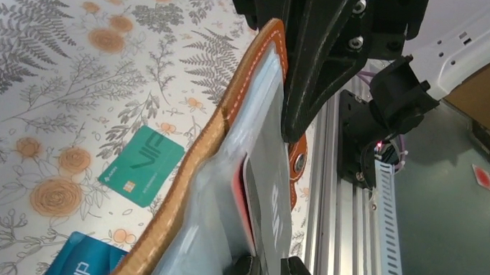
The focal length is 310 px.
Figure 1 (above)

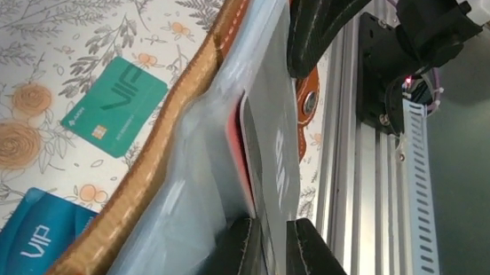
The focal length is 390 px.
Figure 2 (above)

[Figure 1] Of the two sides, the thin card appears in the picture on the left.
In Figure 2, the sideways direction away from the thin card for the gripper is right.
